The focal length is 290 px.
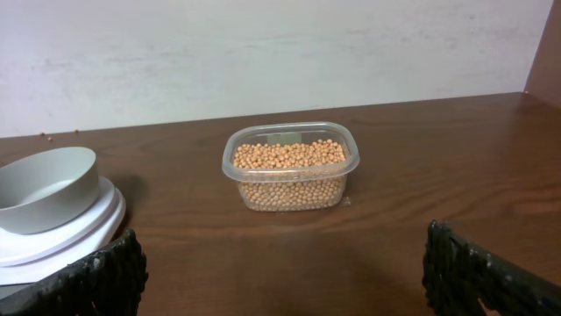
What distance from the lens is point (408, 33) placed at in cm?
55.1

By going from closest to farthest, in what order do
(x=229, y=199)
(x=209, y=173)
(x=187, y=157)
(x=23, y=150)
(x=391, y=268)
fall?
(x=391, y=268) → (x=229, y=199) → (x=209, y=173) → (x=187, y=157) → (x=23, y=150)

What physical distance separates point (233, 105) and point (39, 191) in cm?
36.0

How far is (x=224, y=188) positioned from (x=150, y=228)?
108 mm

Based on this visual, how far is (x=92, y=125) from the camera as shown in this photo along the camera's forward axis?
611 millimetres

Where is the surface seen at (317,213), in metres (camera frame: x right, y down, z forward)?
(0.049, 0.070, 0.346)

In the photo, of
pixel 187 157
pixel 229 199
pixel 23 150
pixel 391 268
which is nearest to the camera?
pixel 391 268

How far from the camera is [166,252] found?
315mm

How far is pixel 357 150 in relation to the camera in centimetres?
32.9

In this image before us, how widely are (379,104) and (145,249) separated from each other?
1.723 feet

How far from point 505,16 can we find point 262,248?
63.4 cm

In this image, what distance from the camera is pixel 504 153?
16.72 inches

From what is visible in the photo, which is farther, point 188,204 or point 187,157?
point 187,157

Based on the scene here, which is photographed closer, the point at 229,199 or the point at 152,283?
the point at 152,283

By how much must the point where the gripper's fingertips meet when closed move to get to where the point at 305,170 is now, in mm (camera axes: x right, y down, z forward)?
(30, -20, 209)

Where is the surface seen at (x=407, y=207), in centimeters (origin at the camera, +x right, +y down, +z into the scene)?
(15.6, 6.2, 34.3)

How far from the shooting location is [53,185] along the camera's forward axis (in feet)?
1.183

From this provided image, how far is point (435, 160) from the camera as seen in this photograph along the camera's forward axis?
424 millimetres

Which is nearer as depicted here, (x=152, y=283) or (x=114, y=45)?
(x=152, y=283)

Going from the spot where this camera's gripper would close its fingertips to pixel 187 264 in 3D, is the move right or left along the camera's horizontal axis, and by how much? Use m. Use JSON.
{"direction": "left", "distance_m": 0.095}

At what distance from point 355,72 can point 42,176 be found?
1.802ft

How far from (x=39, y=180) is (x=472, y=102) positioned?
0.758 metres

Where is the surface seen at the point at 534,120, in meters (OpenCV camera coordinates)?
(0.458, -0.063, 0.503)

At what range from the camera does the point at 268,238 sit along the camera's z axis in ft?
1.048

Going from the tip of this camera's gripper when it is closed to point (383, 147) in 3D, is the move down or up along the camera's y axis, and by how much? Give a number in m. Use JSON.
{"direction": "up", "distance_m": 0.049}

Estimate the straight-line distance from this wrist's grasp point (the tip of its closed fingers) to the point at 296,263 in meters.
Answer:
0.208

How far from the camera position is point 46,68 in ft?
1.787
